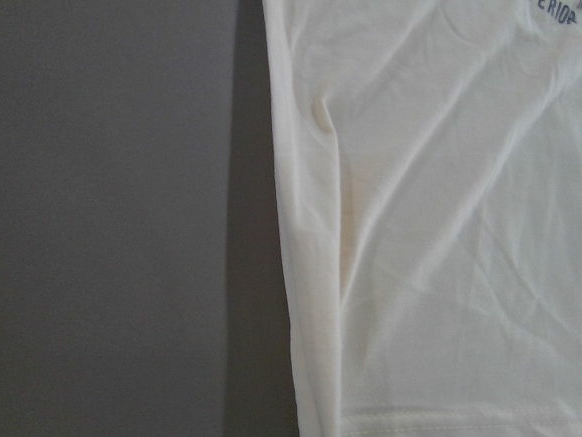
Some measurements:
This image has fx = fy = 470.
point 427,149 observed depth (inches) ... 8.7
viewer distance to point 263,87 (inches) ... 8.0
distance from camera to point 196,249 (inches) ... 7.3
